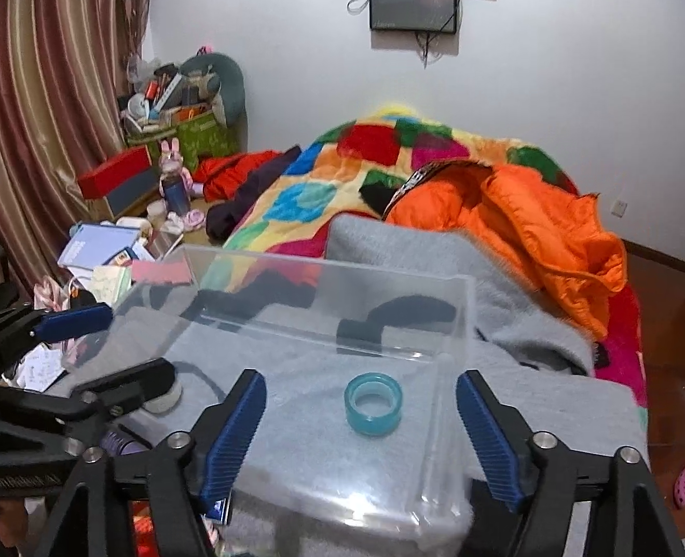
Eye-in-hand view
How much more distant than the spot at pixel (94, 203) is the spot at pixel (496, 70)? Measure in m.
0.248
Depth to the spot at pixel (501, 123), please. Measure in m.
1.321
Which is farther out, the spot at pixel (194, 81) or the spot at pixel (588, 388)?
spot at pixel (194, 81)
Please give distance of the spot at pixel (94, 203) from the spot at pixel (508, 416). Measure in m.
1.323
What distance is the spot at pixel (234, 106) from the camera at? Measure in m.
1.537
distance from camera to the spot at pixel (508, 416)? Measure in m.
0.078
Can you estimate how far the spot at pixel (234, 106) is from the spot at pixel (588, 388)? Measure in m.
1.891
